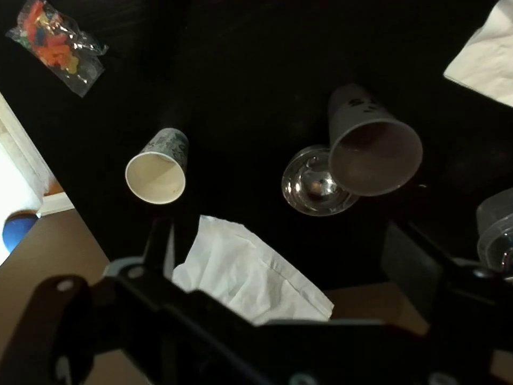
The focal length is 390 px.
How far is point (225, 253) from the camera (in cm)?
45.8
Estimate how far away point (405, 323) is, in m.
0.683
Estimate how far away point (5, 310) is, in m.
1.159
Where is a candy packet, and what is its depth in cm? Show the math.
Pixel: (55, 48)
Edges: (43, 64), (75, 22)
Size in the image = √((75 - 43)² + (64 - 22)²) = 53 px
Real size ≈ 8.0 cm
Depth = focal length · real size / size in the image = 390 · 8.0 / 53 = 58.9 cm
